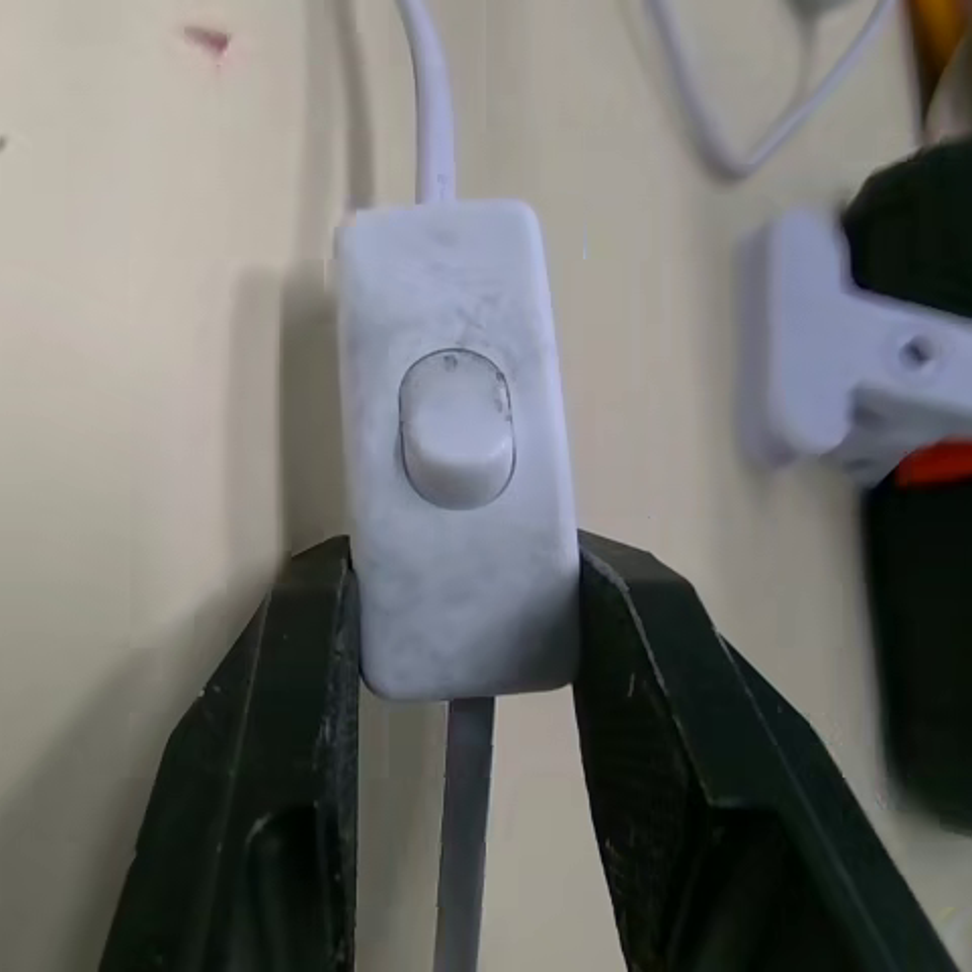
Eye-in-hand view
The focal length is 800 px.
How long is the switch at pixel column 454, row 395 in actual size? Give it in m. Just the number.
0.018
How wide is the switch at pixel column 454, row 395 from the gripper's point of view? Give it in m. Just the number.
0.012
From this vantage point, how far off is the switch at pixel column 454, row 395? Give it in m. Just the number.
0.085
